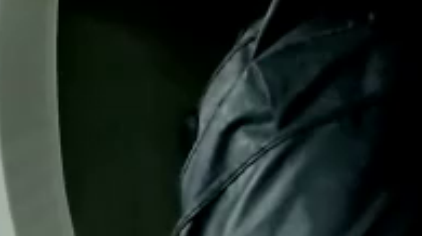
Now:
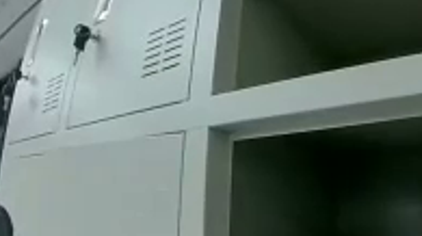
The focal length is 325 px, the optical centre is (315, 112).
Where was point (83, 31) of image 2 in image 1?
out of view
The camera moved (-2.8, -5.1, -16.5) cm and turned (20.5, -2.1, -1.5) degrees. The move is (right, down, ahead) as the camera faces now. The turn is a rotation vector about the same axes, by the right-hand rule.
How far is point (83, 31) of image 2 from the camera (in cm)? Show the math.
Same point in image 1: out of view, so can't triangulate
Depth ≈ 41.3 cm
